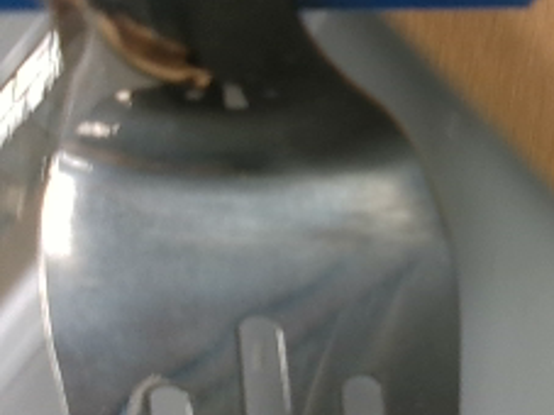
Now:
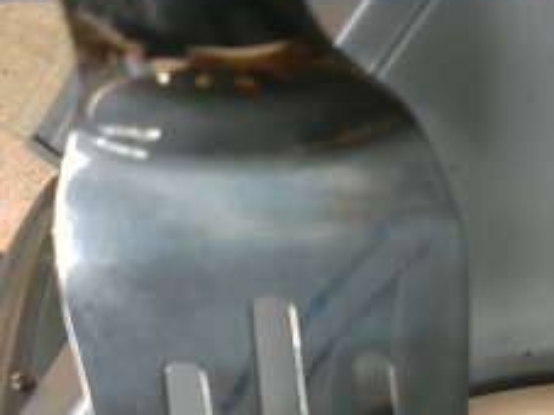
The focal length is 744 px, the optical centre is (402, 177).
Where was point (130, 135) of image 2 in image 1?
moved
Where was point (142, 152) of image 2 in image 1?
moved
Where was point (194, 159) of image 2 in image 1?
moved
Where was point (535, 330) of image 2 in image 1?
out of view
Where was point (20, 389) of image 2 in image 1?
out of view
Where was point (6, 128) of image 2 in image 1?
out of view
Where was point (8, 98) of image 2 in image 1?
out of view
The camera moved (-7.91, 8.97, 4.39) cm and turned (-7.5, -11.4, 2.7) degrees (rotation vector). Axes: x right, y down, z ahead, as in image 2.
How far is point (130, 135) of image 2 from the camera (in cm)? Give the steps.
In image 1: it moved, so can't triangulate
Depth: about 8.1 cm
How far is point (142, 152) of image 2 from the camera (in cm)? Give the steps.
In image 1: it moved, so can't triangulate
Depth: about 8.1 cm
